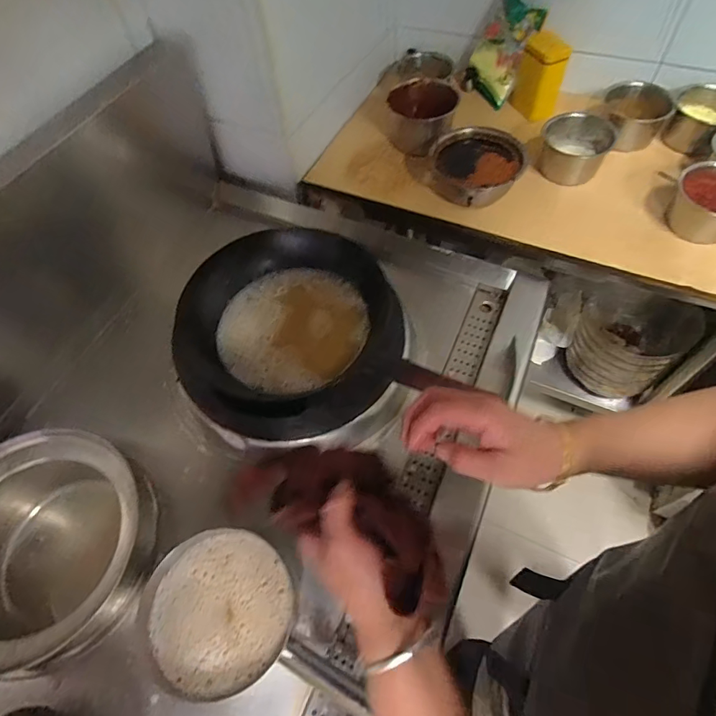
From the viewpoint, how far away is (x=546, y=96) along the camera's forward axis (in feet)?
3.482

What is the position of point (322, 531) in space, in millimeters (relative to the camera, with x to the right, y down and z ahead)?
(-27, 131, 340)

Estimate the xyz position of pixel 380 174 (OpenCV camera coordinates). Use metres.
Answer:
(0.049, -0.407, 0.993)

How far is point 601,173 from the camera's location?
0.899m

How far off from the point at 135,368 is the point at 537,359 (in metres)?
1.166

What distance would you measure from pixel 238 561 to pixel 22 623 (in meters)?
0.336

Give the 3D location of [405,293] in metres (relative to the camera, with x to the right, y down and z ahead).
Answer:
(0.100, -0.137, 0.943)

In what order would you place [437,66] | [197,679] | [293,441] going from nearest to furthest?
1. [197,679]
2. [293,441]
3. [437,66]

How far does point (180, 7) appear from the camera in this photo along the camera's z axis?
80.0 cm

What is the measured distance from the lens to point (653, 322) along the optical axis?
4.060 ft

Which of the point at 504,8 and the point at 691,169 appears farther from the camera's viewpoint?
the point at 504,8

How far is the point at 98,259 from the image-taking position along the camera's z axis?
1001 mm

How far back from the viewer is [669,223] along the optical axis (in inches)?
33.70

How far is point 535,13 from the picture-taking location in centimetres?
98.2

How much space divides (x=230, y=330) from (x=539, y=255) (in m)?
0.608

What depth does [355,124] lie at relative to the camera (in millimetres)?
1134

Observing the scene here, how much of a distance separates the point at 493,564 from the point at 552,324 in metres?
0.727

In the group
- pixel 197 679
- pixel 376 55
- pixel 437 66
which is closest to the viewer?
pixel 197 679

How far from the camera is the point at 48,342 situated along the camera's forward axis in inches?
36.89

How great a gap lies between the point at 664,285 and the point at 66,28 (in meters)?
1.197

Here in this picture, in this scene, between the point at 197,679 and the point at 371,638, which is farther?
the point at 197,679

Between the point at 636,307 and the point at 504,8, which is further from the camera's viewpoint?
the point at 636,307

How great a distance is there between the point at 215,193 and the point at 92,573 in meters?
0.808
